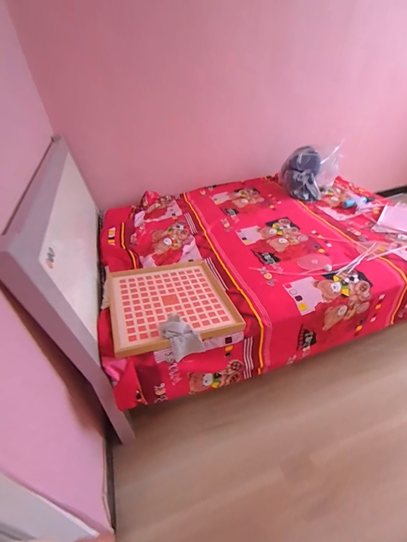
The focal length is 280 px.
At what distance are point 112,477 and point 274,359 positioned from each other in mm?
857

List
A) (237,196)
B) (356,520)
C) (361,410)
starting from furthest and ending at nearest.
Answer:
(237,196), (361,410), (356,520)

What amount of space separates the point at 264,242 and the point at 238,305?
0.548 meters

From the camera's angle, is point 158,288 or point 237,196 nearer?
point 158,288

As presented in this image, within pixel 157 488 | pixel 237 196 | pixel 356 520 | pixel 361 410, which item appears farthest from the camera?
pixel 237 196

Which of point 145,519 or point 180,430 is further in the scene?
point 180,430

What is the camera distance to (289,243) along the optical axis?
155.8 cm

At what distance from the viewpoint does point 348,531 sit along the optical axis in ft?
3.303

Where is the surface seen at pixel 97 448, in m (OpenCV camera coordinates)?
(-0.385, 0.644, 0.999)

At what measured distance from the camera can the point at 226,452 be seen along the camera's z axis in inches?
49.04

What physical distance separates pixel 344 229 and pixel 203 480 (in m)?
1.528

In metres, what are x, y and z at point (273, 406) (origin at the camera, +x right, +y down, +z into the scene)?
(0.344, 0.667, 1.354)

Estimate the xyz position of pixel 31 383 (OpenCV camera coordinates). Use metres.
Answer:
(-0.408, 0.266, 0.652)

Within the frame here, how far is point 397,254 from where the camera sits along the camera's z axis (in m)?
1.420

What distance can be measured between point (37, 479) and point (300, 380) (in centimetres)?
122.5

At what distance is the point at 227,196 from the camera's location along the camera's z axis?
2131 millimetres

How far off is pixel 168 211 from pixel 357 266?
1.249 metres

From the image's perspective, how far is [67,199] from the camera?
4.028 feet

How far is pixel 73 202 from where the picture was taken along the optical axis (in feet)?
4.202

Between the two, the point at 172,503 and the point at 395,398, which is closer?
the point at 172,503

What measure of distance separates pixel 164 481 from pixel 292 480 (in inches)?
21.12

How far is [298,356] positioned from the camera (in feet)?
4.276

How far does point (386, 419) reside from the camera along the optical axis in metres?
1.296
